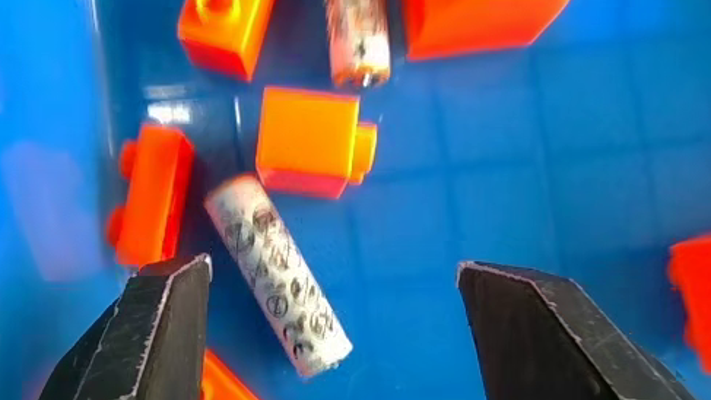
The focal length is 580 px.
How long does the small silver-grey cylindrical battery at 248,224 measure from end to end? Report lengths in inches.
1.9 in
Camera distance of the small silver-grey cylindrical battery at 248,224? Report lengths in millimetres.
131 mm
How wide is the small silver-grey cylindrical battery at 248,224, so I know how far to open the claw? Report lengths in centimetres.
1.3 cm
